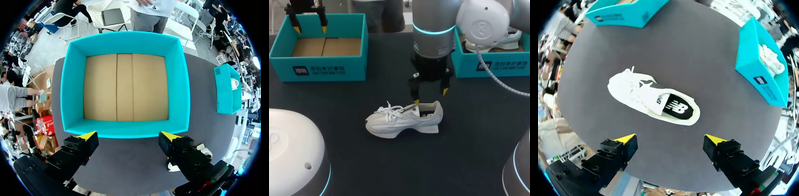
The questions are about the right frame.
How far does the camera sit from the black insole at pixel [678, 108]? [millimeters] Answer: 265 millimeters.
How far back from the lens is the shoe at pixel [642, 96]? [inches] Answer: 8.4 inches.
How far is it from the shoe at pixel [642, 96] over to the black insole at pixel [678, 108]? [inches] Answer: 4.4 inches.
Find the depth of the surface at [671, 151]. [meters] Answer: 0.307 meters.
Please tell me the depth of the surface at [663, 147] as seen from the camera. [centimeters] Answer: 30.7 centimeters.
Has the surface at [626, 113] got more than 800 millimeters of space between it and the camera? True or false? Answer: False.
